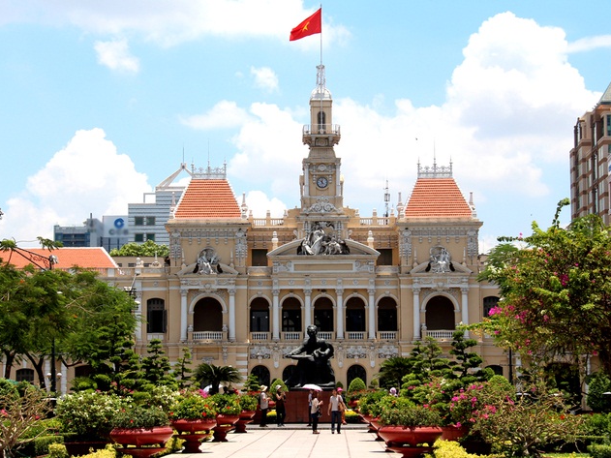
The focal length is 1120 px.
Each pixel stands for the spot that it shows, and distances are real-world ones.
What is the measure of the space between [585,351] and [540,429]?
1257 centimetres

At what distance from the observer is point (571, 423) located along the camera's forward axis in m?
29.0

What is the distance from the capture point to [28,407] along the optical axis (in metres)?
27.8

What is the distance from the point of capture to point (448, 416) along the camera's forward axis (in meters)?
34.7

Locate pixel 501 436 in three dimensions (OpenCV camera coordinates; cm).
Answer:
(507, 537, 2893)

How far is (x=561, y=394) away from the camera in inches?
1340

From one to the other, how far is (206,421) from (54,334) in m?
19.9

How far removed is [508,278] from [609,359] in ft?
17.4

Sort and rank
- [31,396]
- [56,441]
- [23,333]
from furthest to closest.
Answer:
[23,333] > [56,441] > [31,396]

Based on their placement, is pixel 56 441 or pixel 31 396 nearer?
pixel 31 396

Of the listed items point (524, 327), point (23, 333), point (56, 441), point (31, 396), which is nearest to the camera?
point (31, 396)

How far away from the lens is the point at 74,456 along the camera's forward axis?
103 ft

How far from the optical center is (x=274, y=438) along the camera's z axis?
46683mm

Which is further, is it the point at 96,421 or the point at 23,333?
the point at 23,333

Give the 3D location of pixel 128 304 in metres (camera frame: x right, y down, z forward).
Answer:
(-12.20, 5.20, 76.77)

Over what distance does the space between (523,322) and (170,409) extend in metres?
12.9

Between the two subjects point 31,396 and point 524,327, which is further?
point 524,327

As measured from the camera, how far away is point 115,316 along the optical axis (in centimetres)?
4678

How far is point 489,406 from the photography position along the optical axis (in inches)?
1226

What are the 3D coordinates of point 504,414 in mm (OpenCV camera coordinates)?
(5197, 4867, 29239)

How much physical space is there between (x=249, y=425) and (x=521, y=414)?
107 ft

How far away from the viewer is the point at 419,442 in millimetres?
33139

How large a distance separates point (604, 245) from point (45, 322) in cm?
2887
